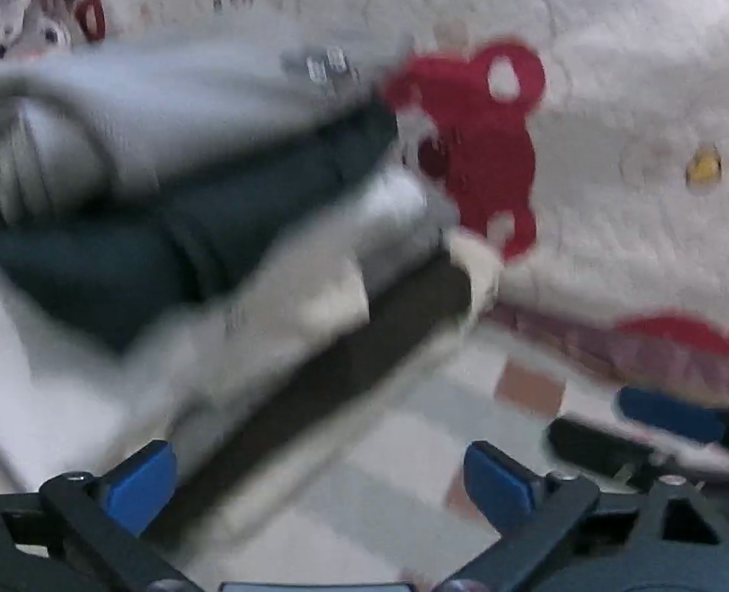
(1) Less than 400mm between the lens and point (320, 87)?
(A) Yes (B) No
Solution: A
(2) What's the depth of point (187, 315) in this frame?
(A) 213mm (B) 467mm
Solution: A
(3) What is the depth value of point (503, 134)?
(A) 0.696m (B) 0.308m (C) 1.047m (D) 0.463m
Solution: D
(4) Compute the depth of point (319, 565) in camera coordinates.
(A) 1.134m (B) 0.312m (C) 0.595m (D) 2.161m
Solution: B
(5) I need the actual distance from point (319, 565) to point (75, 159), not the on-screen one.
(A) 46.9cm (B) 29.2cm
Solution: B
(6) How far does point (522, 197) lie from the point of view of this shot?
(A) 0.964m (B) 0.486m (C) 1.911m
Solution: B
